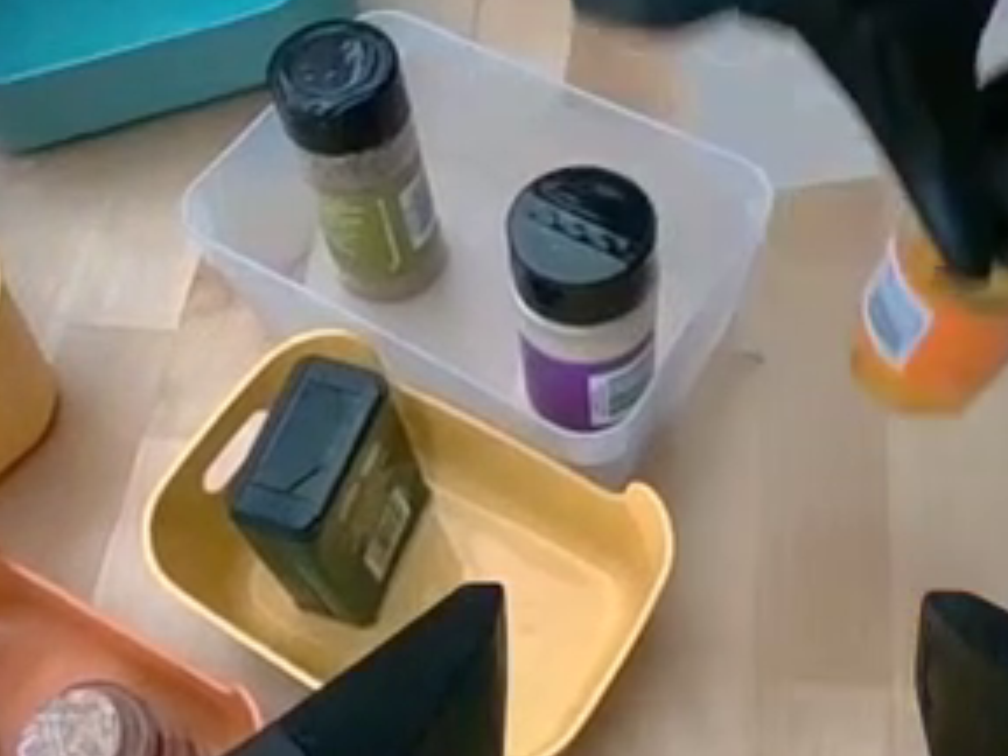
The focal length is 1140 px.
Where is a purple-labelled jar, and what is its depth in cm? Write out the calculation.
Pixel: (582, 211)
Edge pixels: (519, 299), (652, 299)
Apparent size = 652 - 519 = 133 px
True size ≈ 4.0 cm
Depth = focal length · true size / apparent size = 1140 · 4.0 / 133 = 34.3 cm
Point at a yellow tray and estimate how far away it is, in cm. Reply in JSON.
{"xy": [551, 537], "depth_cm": 40.4}
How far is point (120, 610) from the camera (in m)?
0.403
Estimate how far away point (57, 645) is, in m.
0.389
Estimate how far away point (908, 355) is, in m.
0.298
